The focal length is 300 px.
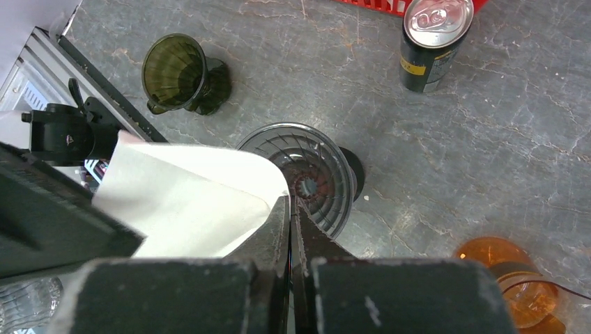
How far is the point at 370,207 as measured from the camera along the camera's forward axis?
41.4cm

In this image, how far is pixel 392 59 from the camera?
0.41 meters

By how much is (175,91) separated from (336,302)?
1.589 feet

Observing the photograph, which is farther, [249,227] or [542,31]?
[542,31]

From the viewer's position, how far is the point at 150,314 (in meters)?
0.03

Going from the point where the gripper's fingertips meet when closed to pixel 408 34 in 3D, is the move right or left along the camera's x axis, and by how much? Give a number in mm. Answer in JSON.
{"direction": "right", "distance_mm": 103}

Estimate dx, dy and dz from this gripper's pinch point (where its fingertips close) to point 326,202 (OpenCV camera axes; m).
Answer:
(0.030, 0.013, 0.115)

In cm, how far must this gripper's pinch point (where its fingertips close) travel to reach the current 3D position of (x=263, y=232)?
5.3

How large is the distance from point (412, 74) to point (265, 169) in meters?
0.26

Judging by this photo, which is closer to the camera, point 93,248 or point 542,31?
point 93,248

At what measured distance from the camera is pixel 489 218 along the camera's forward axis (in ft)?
1.22

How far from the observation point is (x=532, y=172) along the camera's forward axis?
0.36 metres

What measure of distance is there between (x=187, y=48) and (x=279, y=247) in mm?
417

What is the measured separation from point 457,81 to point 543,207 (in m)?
0.18

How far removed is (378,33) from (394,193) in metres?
0.22

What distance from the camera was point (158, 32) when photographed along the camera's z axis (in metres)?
0.52

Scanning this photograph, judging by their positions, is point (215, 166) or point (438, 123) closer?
point (215, 166)

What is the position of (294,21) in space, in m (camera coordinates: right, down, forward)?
(0.000, -0.217, 0.445)

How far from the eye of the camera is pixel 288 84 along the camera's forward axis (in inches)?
17.64

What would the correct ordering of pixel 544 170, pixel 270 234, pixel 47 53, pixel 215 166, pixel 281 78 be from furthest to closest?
pixel 47 53, pixel 281 78, pixel 544 170, pixel 215 166, pixel 270 234

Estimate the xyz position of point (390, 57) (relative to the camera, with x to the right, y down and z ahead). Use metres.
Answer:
(0.131, -0.150, 0.406)

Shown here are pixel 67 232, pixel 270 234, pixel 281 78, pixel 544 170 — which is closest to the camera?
pixel 270 234

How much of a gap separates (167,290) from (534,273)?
345 mm

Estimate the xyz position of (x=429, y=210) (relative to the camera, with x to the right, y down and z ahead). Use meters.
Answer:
(0.177, 0.056, 0.392)

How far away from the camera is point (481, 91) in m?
0.37

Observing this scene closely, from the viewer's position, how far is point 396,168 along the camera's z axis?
0.40 meters

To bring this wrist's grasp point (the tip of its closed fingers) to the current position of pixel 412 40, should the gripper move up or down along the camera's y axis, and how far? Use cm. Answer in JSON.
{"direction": "up", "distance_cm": 13.0}
